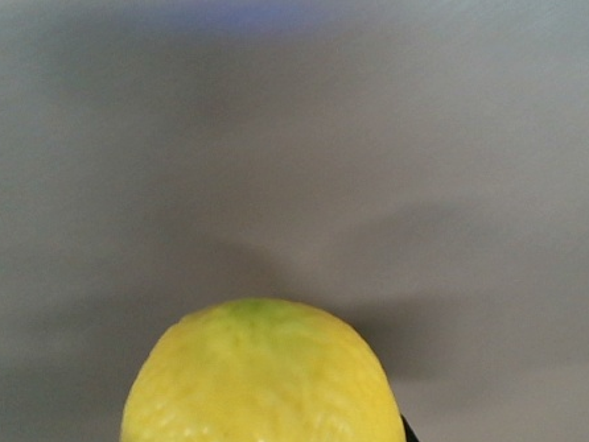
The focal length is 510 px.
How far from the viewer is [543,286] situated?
0.527ft

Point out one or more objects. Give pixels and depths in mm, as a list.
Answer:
- lemon (263, 433): 97 mm

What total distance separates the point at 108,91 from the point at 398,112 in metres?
0.080

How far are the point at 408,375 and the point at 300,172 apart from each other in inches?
3.28

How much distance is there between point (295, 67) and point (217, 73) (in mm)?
21

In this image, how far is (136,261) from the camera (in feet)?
0.538

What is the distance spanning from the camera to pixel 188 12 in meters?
0.135

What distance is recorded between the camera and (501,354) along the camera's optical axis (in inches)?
6.75

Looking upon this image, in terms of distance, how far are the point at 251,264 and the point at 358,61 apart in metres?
0.069

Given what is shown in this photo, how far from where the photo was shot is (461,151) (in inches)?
5.71

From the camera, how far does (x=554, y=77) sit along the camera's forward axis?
0.446 feet

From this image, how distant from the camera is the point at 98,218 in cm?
15.9

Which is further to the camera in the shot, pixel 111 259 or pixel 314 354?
pixel 111 259

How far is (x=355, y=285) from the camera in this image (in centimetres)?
16.4

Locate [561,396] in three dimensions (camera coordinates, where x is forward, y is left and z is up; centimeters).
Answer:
(17.7, -9.7, -6.4)

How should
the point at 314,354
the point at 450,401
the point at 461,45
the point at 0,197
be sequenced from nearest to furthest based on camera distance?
the point at 314,354, the point at 461,45, the point at 0,197, the point at 450,401

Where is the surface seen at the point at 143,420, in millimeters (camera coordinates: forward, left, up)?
(105, 31, -42)

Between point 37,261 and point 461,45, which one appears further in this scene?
point 37,261
